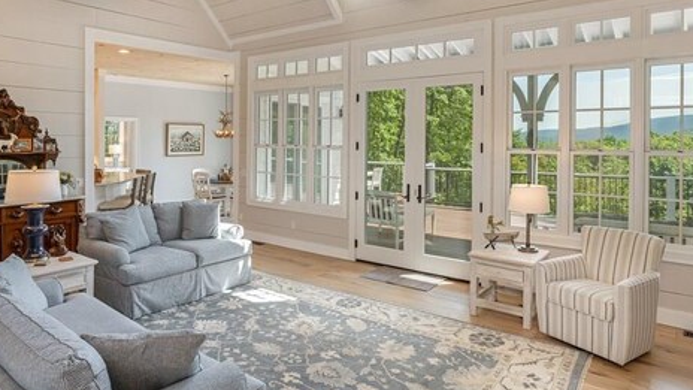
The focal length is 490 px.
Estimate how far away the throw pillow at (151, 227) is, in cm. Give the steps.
Edges: (144, 204), (155, 245)
Physical span ≈ 40.7 cm
Span in the image = √((155 − 144)² + (245 − 204)²) = 42 px
Distance from the camera = focal length × physical span ÷ span in the image = 490 × 40.7 ÷ 42 = 474.8 cm
